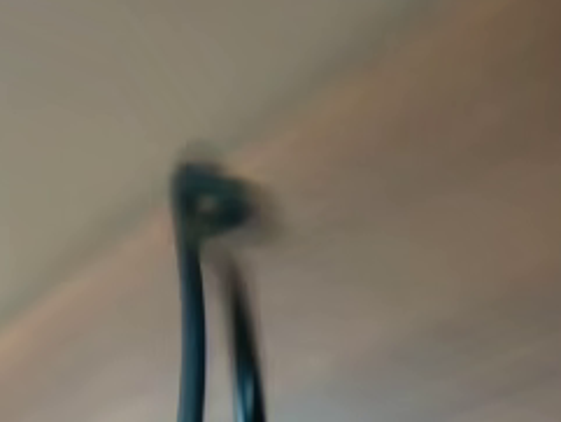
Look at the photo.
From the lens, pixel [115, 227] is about 58.6 centimetres away.
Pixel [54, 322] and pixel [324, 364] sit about 31.2 centimetres from each other.
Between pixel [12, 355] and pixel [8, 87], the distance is 31.0 centimetres.
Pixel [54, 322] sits 65.1 centimetres from the camera.
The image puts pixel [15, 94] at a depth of 47.3 centimetres.
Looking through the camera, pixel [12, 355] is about 68.1 centimetres away.
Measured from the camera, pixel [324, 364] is 43.3 centimetres away.
